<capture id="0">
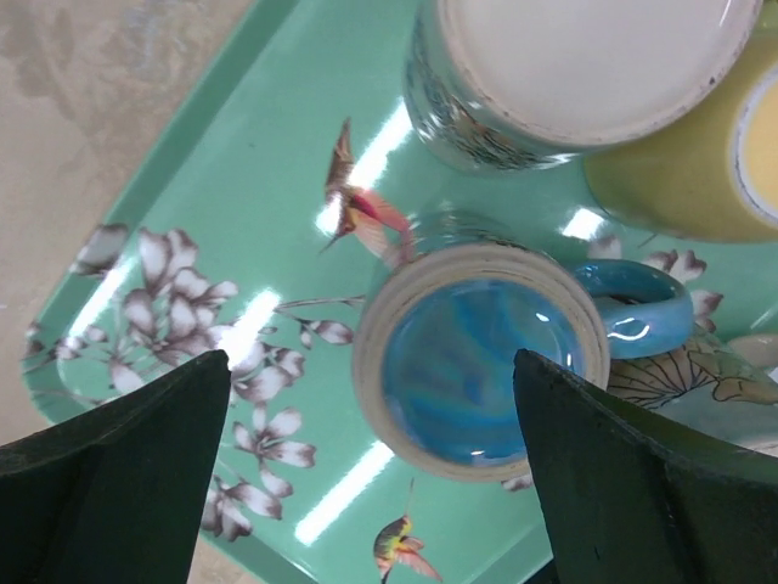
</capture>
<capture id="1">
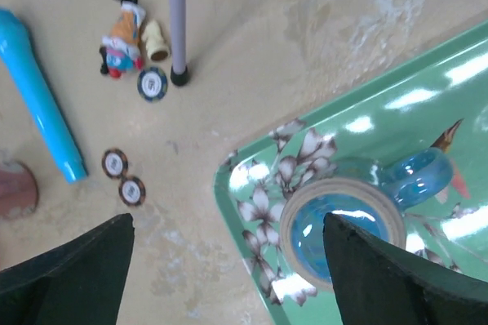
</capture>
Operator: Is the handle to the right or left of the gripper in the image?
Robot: Right.
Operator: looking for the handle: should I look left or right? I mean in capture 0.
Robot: Right.
